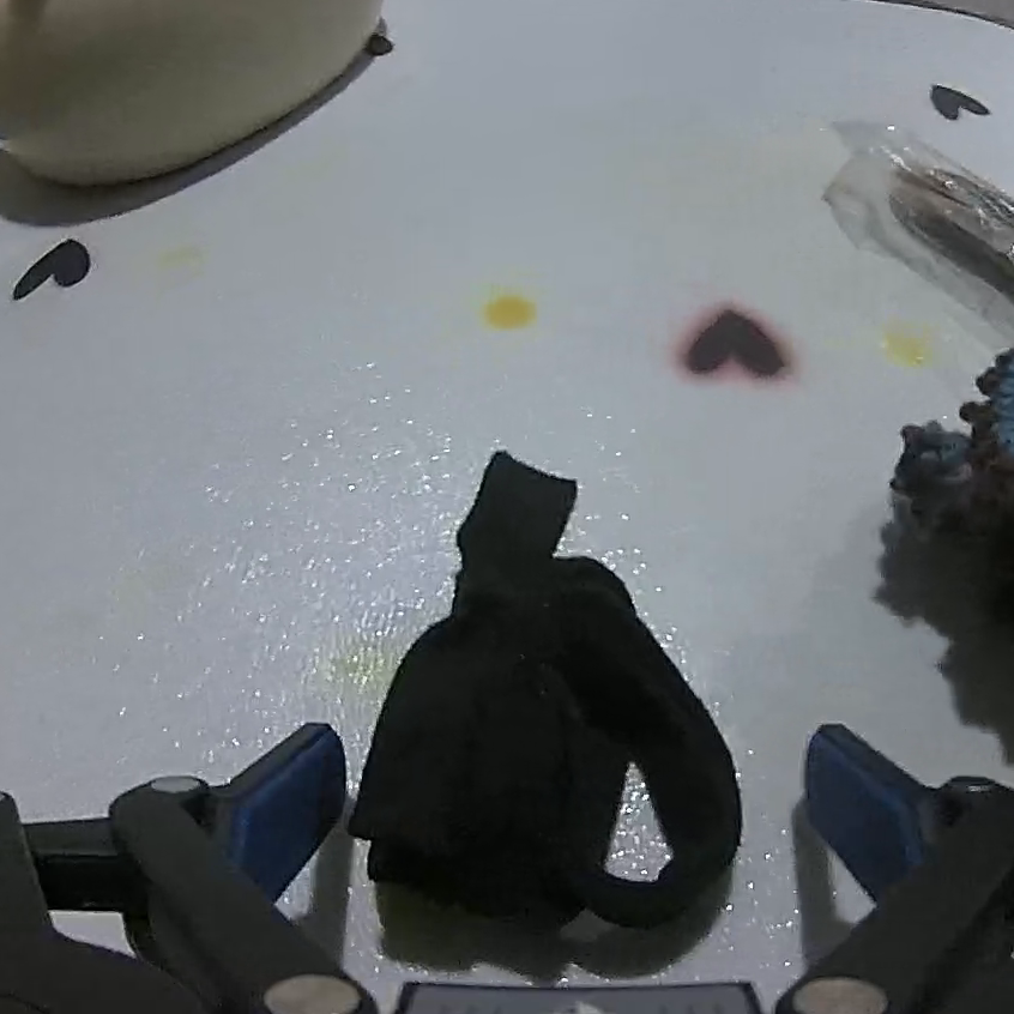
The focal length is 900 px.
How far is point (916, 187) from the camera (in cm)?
26.4
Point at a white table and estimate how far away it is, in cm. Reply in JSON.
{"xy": [160, 474], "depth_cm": 20.8}
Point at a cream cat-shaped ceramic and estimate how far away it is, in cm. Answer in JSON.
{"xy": [183, 30], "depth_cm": 24.0}
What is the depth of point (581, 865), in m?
0.14
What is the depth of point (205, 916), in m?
0.07
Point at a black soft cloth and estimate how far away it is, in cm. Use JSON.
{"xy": [531, 737], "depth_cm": 13.9}
